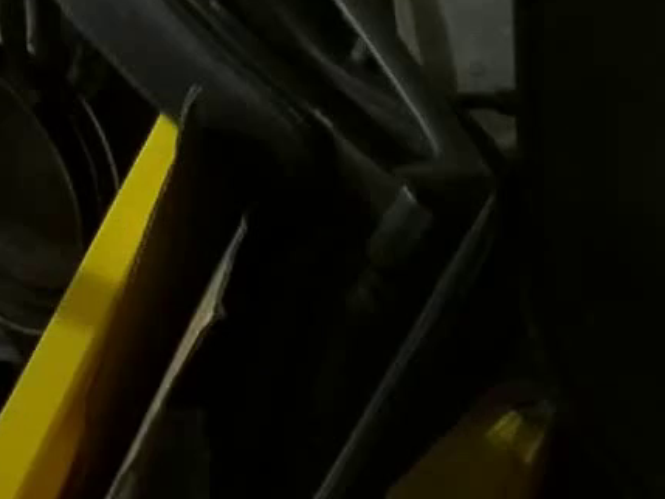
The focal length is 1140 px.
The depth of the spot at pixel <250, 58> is 28.9 inches.
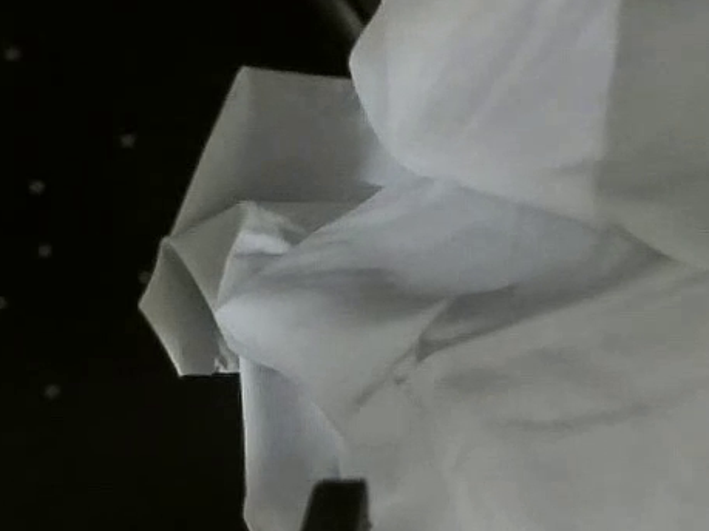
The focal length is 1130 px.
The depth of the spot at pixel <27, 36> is 23.3 inches.
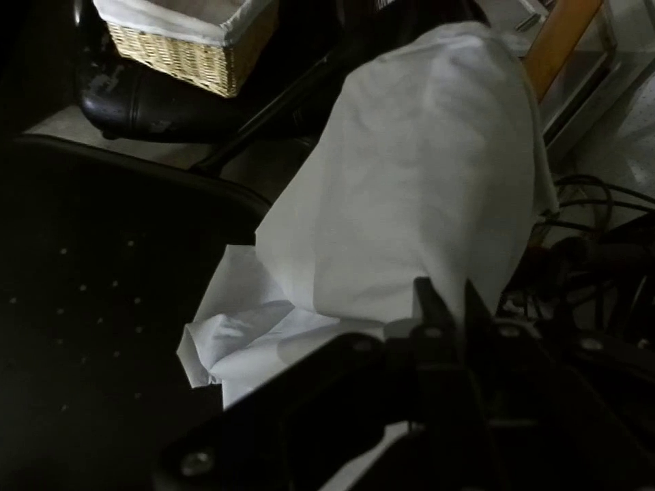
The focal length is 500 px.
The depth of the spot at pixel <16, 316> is 21.4 inches.
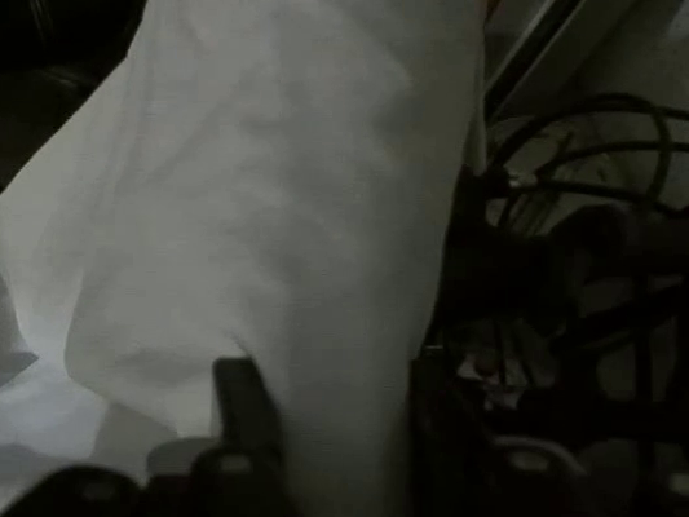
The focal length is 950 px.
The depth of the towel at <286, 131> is 7.4 inches.
